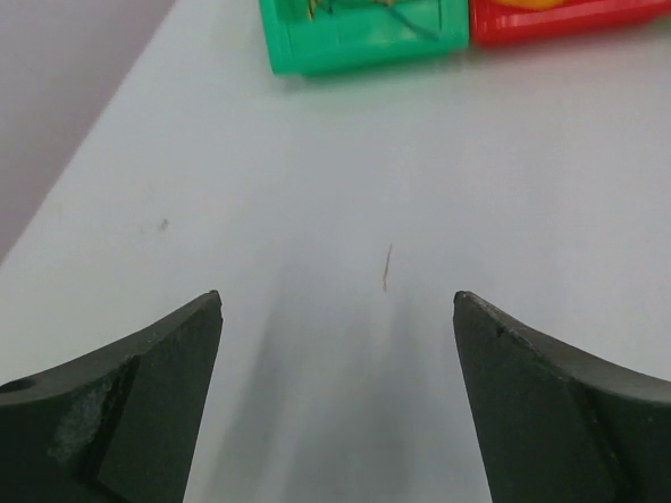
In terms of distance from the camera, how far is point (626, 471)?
0.202ft

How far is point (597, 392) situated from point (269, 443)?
0.489 ft

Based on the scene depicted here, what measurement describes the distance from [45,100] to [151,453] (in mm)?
353

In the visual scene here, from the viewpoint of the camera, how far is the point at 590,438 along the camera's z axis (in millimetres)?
69

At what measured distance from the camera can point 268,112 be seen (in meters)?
0.300

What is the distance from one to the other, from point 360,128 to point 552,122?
110 millimetres

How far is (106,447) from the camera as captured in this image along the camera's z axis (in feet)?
0.258

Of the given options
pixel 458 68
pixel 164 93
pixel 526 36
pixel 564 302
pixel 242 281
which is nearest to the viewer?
pixel 564 302

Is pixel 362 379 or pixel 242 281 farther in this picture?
pixel 242 281

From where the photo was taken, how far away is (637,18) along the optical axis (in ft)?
0.809

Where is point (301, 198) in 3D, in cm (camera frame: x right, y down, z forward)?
(-1.9, -3.1, 25.5)

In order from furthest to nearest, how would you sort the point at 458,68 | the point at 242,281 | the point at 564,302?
the point at 458,68 > the point at 242,281 > the point at 564,302

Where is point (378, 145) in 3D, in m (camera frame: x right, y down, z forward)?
(0.026, -0.063, 0.264)

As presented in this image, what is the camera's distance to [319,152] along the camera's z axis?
271 mm

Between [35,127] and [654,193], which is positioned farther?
[35,127]

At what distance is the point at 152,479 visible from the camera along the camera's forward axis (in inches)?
3.85

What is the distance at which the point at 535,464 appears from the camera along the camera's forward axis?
0.089m

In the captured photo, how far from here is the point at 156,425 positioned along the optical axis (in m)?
0.100

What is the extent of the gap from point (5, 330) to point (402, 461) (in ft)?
0.751

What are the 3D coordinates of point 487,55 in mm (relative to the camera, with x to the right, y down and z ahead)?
(99, -127, 285)

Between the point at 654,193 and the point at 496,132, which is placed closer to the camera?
the point at 654,193

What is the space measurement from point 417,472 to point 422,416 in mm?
21

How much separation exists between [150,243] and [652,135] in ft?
0.924
